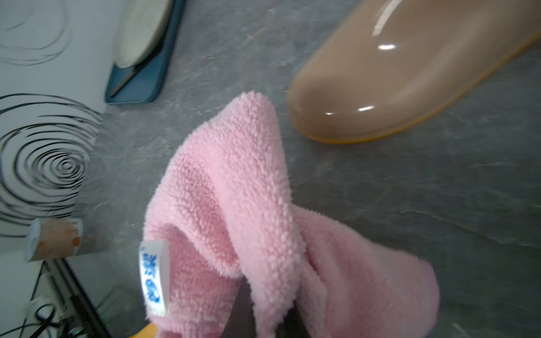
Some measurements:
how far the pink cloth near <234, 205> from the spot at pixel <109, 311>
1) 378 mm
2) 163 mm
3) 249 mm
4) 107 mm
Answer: 1
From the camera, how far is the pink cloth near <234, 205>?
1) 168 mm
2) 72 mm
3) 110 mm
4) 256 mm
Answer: 2
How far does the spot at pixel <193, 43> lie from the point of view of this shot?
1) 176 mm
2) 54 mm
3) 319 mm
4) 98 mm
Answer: 3
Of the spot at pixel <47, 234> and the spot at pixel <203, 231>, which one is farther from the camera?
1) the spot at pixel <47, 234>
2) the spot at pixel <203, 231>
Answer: 1
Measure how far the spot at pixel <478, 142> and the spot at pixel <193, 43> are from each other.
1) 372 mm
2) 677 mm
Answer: 1
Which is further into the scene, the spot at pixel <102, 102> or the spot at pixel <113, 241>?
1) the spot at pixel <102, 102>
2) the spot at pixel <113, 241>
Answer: 1
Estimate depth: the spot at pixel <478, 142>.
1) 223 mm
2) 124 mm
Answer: 2
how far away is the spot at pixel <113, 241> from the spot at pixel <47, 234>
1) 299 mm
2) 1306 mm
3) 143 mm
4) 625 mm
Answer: 3
